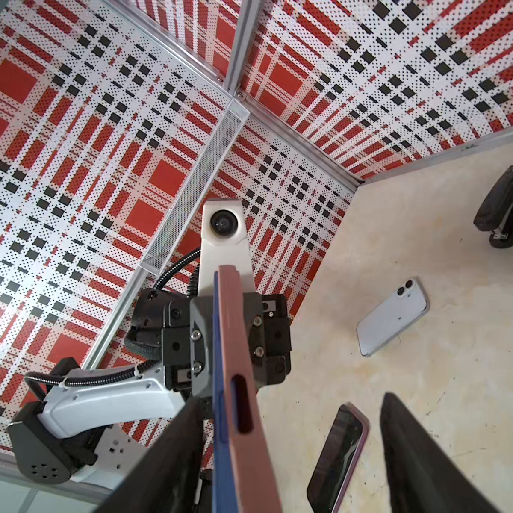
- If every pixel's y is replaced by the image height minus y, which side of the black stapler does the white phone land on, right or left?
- left
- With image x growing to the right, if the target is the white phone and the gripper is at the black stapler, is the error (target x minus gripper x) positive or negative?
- negative
